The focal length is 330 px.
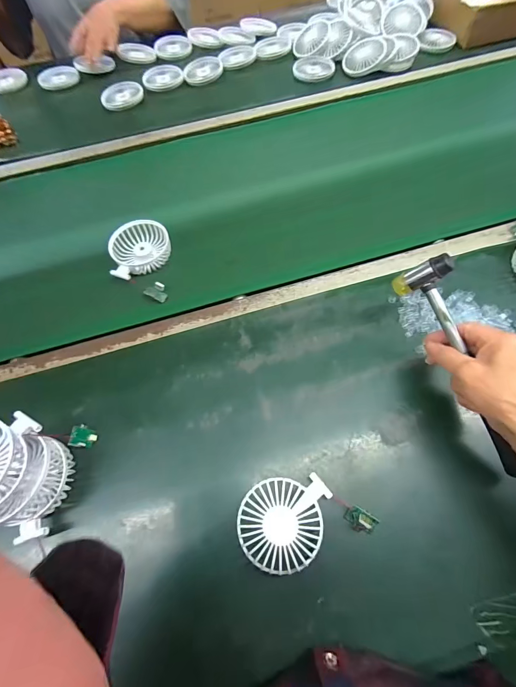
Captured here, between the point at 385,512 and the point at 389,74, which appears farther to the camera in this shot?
the point at 389,74

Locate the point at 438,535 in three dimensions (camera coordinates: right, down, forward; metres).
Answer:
(0.186, 0.197, 0.338)

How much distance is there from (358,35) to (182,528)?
0.962 m

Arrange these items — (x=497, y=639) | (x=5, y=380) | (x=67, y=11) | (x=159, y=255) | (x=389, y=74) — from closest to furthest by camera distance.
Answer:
(x=497, y=639)
(x=5, y=380)
(x=159, y=255)
(x=389, y=74)
(x=67, y=11)

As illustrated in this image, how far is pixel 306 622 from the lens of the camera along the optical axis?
0.321 meters

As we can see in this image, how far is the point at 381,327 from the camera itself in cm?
44.3

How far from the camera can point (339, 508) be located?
1.161 feet

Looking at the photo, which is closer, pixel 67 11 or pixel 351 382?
pixel 351 382

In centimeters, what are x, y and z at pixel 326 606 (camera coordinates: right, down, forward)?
(6.8, 26.0, 32.5)

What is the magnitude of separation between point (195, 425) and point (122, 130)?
659 mm

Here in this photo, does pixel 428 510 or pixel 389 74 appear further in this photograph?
pixel 389 74

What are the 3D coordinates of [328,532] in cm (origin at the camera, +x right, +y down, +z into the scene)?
(7.5, 20.1, 34.9)

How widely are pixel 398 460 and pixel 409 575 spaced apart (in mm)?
108

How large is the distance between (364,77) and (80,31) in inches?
23.97

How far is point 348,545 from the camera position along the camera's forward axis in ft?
1.125

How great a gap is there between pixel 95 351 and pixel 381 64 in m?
0.780

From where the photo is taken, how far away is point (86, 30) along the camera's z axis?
69.5cm

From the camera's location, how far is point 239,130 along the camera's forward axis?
719 millimetres

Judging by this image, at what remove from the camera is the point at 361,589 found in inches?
12.88

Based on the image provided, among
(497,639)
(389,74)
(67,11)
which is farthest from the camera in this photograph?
(67,11)

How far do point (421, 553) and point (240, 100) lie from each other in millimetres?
842

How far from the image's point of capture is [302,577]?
33.8cm

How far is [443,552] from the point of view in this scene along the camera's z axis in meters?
0.332
